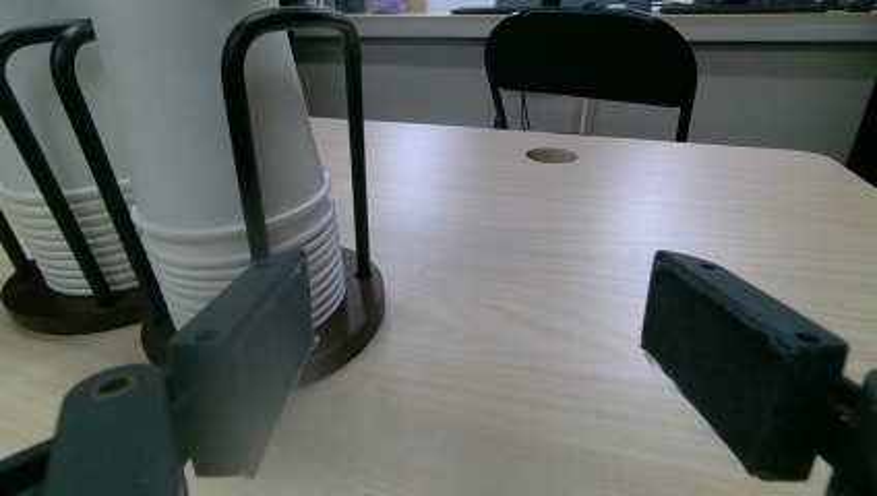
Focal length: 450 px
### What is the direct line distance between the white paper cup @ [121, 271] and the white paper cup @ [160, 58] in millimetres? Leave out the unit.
125

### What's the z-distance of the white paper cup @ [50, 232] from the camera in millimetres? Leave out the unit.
200

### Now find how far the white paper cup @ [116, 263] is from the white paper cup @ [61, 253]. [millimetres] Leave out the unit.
22

